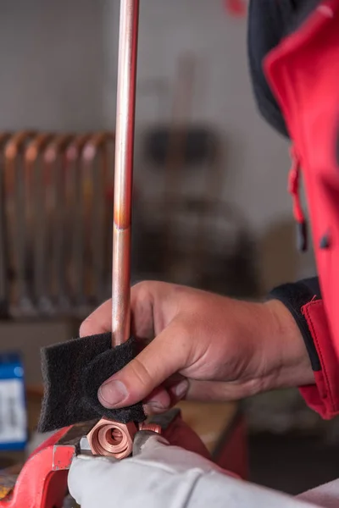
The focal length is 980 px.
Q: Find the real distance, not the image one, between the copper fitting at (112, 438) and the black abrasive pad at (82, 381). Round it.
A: 4 centimeters
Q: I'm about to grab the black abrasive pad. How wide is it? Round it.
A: 7 centimeters
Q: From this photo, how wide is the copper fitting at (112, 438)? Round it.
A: 3 centimeters
